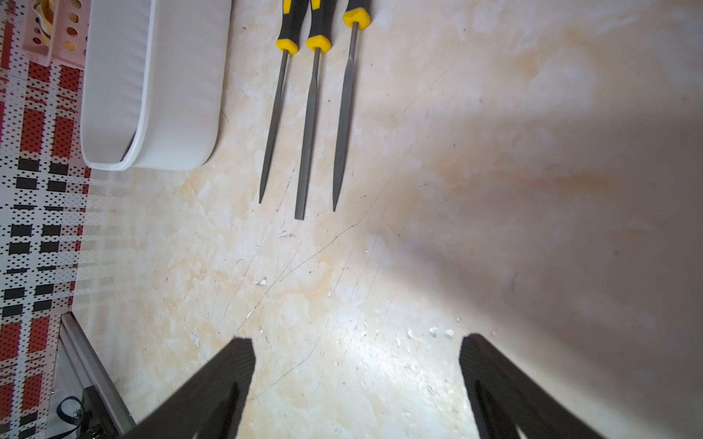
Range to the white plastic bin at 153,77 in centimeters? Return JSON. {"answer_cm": 18.4}
